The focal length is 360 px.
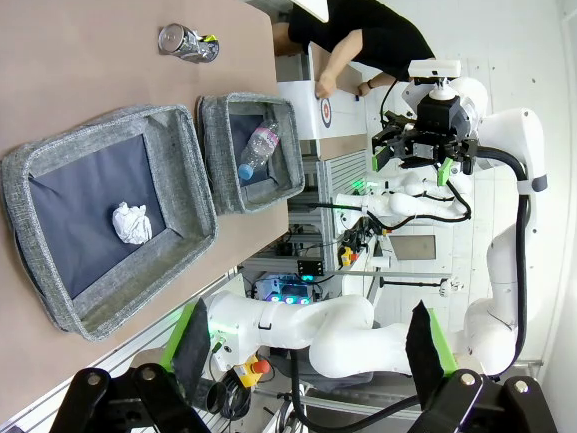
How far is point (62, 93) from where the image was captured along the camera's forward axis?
1.394ft

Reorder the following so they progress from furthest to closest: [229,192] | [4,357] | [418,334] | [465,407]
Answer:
[229,192] → [4,357] → [418,334] → [465,407]

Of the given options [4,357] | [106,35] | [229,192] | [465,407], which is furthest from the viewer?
[229,192]

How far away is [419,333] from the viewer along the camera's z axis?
12.7cm

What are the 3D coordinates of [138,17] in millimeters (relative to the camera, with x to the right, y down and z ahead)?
(-265, -356, 541)

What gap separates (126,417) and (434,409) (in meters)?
0.089

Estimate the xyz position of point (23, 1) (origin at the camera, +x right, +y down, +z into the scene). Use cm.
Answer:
(-36.6, -30.3, 34.0)

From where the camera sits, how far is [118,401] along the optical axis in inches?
3.50

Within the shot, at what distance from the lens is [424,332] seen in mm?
123

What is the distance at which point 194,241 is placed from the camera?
24.83 inches

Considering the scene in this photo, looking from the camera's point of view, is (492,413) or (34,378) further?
(34,378)

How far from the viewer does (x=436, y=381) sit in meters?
0.100

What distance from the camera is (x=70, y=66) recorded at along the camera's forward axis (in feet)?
1.419

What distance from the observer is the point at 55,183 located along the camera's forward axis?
41.3 centimetres

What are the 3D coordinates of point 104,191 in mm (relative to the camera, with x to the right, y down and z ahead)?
(-276, -39, 496)

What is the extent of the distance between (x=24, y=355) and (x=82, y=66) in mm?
412

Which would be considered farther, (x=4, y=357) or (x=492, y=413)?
(x=4, y=357)

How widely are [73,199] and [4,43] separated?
24.6 cm

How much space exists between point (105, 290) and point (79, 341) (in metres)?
0.092

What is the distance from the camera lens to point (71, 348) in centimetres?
41.4

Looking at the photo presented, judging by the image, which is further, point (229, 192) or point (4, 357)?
point (229, 192)

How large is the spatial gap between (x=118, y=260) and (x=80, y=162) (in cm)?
16.5

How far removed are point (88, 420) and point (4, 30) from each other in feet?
1.660
